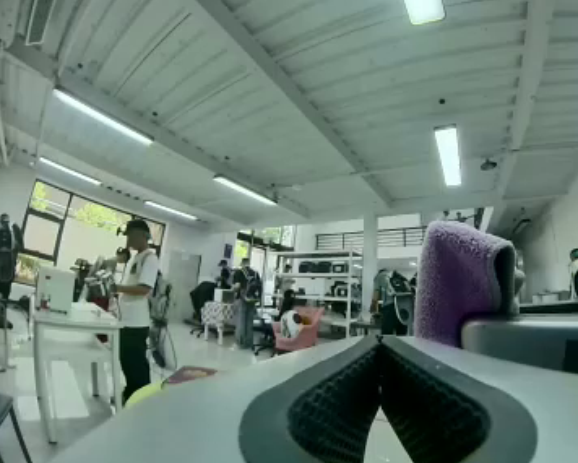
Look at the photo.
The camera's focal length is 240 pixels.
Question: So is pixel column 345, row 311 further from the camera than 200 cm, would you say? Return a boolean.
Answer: True

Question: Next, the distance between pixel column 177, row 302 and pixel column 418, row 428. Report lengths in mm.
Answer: 7046

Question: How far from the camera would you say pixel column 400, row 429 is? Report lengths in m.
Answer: 0.083

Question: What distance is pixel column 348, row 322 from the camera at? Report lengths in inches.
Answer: 165.8

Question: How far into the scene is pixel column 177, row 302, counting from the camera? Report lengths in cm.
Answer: 627.9

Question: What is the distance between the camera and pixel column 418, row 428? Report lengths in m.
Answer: 0.071

